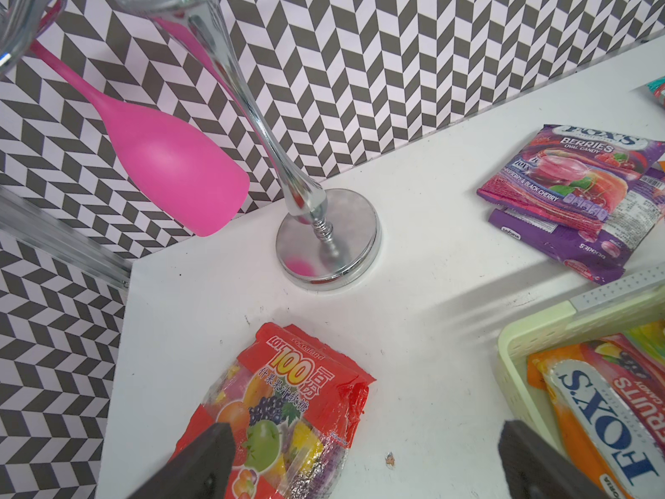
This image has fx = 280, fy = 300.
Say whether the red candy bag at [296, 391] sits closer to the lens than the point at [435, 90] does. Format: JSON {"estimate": true}
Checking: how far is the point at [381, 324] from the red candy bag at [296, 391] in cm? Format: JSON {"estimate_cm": 12.4}
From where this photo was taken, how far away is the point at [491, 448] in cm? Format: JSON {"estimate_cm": 24.8}
